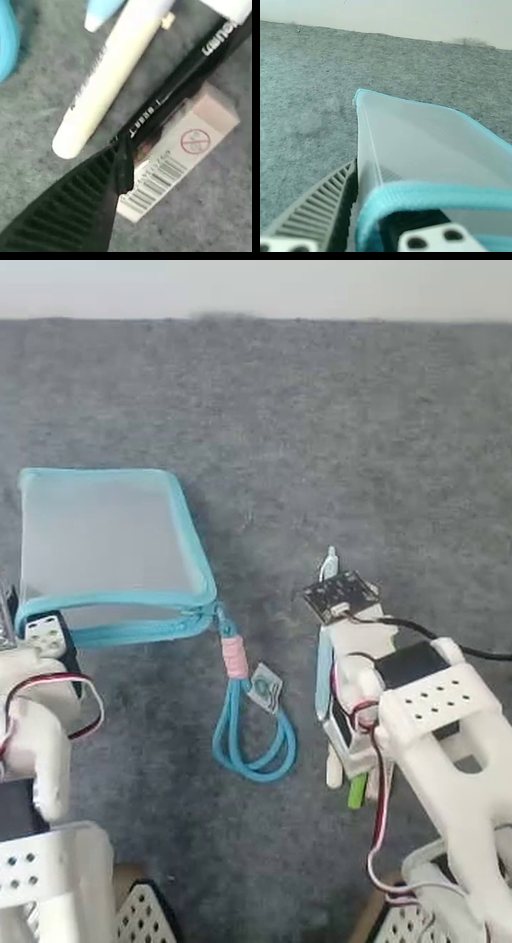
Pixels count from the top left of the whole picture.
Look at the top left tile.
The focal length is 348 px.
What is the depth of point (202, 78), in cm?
11.5
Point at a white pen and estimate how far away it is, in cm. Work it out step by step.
Location: (130, 41)
Endpoints: (117, 19), (151, 38)
Apparent span = sqrt((151 - 117)**2 + (38 - 19)**2) = 39 px
True span ~ 1.2 cm
Depth = focal length * true span / apparent span = 348 * 1.2 / 39 = 10.7 cm
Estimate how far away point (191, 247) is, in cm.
15.8
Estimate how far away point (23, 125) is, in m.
0.134
